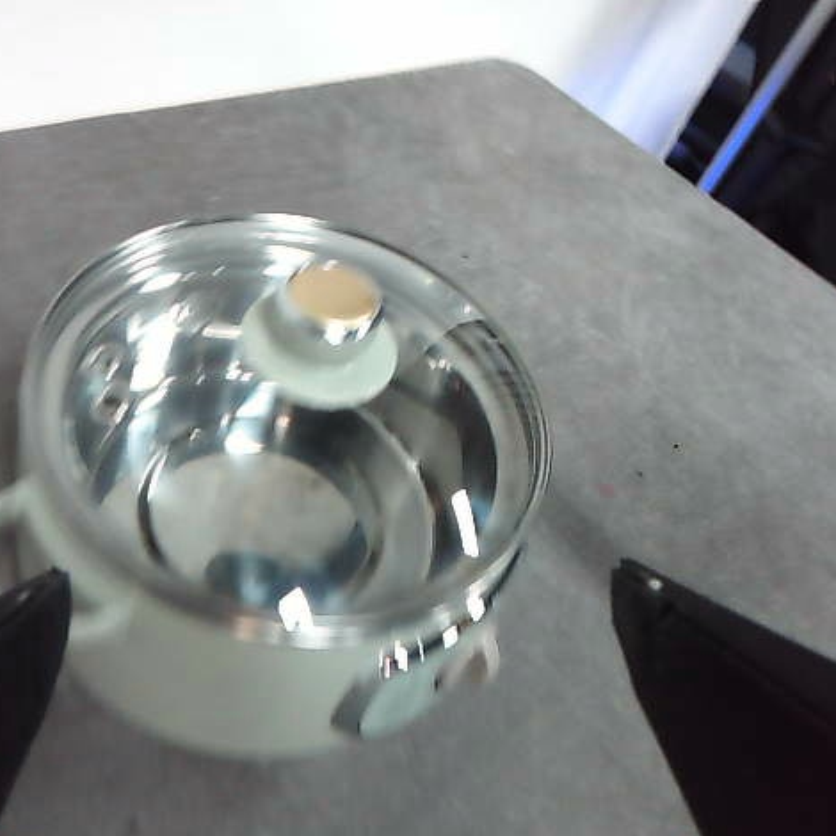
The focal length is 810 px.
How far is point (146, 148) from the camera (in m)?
0.73
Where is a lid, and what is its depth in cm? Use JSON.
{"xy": [283, 426], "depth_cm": 49.7}
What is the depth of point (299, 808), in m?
0.39
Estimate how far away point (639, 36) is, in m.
1.28
